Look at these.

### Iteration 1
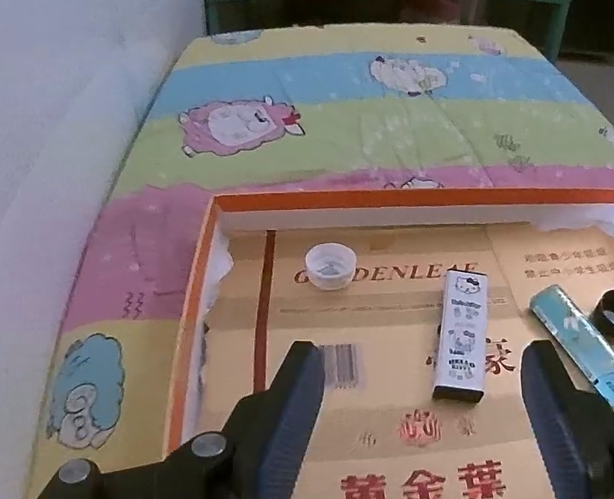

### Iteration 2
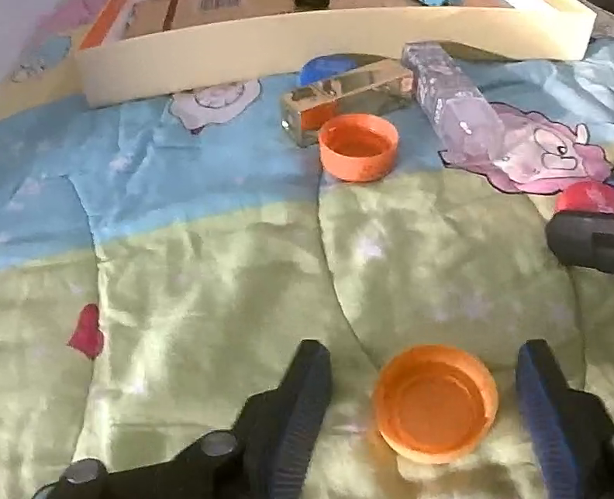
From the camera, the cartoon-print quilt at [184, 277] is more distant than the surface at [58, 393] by 0.026 metres.
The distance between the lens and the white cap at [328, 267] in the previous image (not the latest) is 0.287 metres.
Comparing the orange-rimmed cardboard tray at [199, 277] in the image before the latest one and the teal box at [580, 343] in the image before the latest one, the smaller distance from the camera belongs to the teal box.
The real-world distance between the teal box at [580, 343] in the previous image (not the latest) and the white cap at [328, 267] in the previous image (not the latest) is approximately 0.153 metres.
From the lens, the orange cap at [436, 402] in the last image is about 0.114 metres away.
